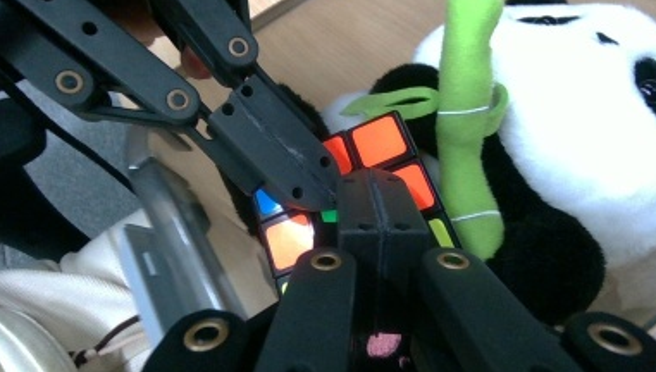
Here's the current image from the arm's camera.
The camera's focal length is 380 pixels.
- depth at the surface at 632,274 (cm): 19.7
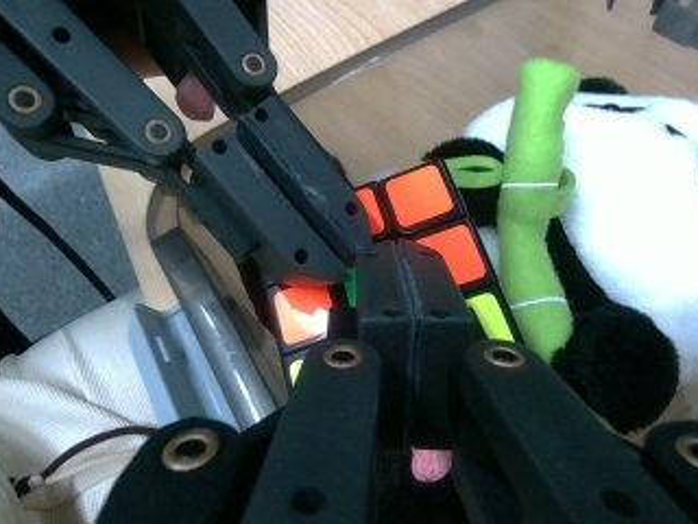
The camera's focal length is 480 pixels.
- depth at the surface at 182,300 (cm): 14.0
